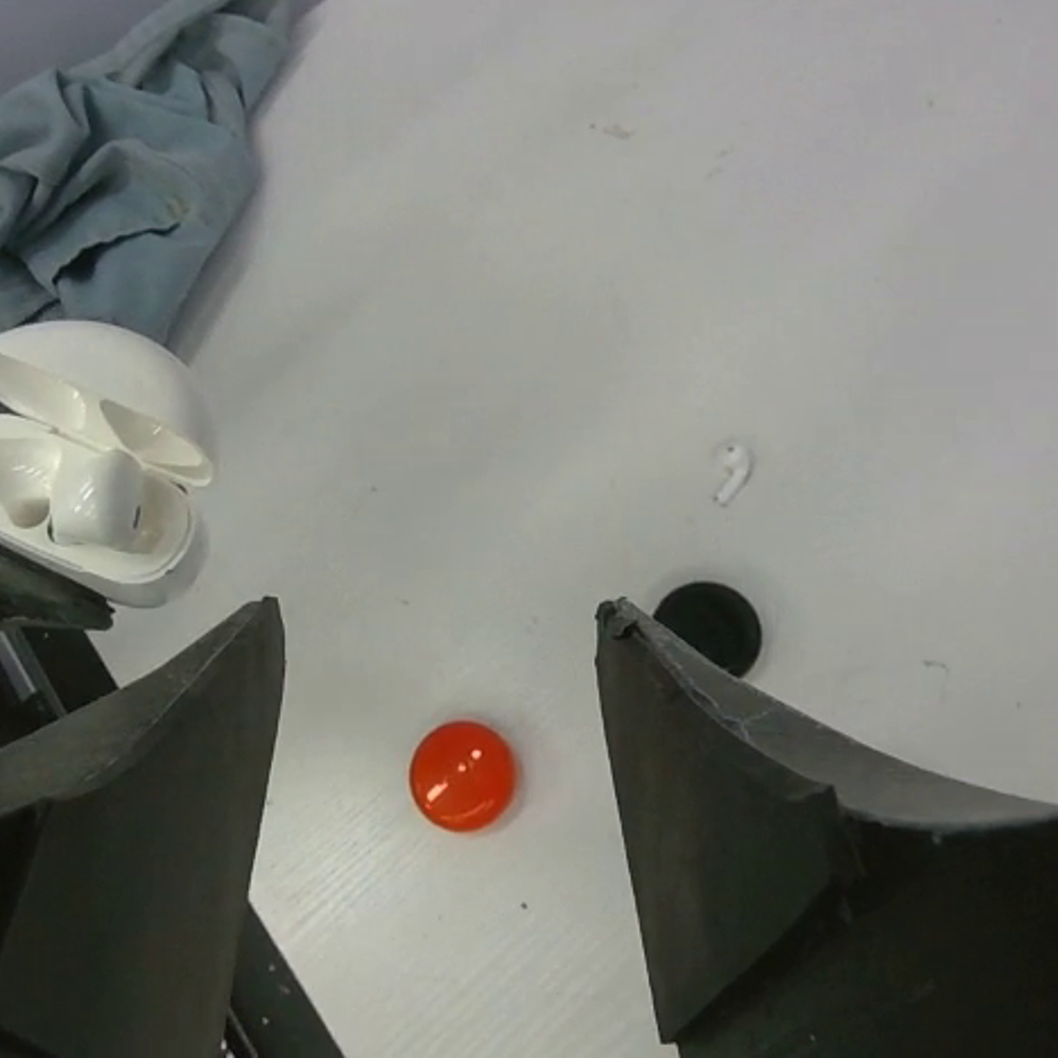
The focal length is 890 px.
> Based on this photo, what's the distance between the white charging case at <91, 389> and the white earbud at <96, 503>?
roughly 18 millimetres
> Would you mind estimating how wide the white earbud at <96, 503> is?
roughly 15 millimetres
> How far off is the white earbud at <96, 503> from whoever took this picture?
roughly 145 millimetres
